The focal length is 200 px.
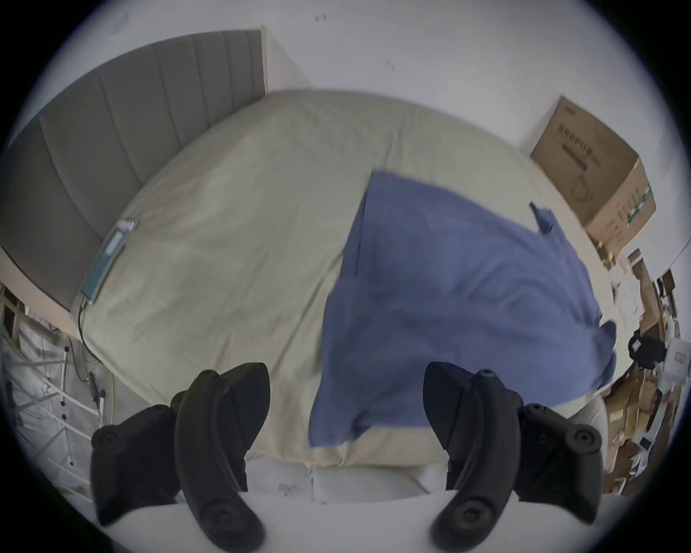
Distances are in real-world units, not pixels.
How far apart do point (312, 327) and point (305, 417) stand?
0.268 feet

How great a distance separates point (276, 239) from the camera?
0.754ft

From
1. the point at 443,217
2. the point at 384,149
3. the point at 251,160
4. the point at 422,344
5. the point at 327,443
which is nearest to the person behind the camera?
the point at 327,443

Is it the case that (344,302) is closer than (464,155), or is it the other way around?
(344,302)

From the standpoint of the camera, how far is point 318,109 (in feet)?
1.61

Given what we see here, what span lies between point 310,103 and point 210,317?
28.88 inches

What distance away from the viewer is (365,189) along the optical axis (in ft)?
0.95

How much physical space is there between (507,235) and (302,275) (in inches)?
13.42

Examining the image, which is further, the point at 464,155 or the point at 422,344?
the point at 464,155

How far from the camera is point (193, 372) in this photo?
0.480ft

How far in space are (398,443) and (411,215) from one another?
27.1 centimetres

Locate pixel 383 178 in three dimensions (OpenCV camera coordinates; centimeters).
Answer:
(6.2, -16.3, 30.6)

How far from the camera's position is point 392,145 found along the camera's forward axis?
382 millimetres

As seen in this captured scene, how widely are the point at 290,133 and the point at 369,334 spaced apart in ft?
1.48

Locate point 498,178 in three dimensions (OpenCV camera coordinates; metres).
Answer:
(0.405, -0.262, 0.402)

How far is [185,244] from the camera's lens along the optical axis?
8.47 inches

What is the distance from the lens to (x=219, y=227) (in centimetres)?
23.3

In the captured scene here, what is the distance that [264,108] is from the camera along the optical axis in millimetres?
510

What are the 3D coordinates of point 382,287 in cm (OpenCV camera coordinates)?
(3.8, 1.1, 20.8)

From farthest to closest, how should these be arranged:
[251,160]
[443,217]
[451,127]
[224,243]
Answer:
[451,127]
[251,160]
[443,217]
[224,243]

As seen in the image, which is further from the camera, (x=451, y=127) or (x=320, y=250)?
(x=451, y=127)

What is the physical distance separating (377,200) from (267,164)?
206 millimetres

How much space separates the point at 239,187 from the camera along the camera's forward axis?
0.28m
